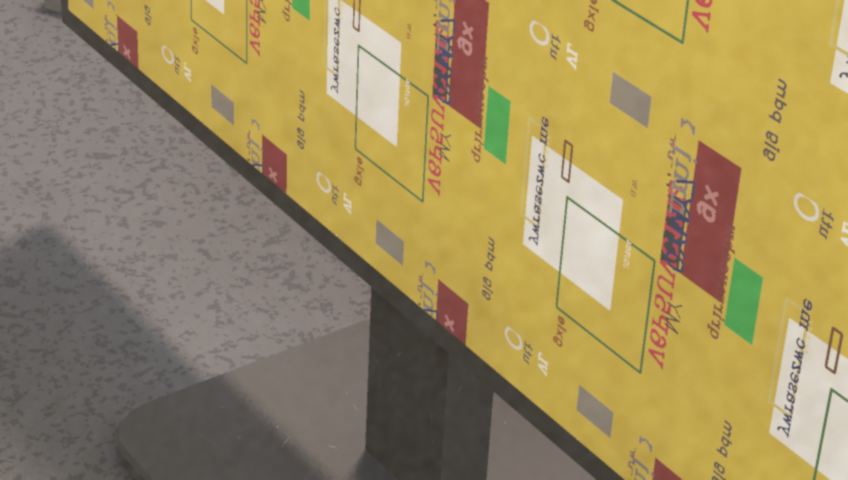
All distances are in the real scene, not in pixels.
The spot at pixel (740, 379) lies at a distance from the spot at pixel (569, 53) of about 0.12 meters.
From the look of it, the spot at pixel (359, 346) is 0.99 meters from the camera.
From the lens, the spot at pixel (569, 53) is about 0.69 meters away.
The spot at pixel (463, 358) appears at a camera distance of 0.81 meters.
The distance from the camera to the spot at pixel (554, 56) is 0.70 meters.
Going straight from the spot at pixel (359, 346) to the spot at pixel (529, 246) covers 0.25 meters.
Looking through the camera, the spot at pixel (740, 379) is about 0.67 meters away.
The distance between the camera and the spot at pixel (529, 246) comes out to 0.75 meters.
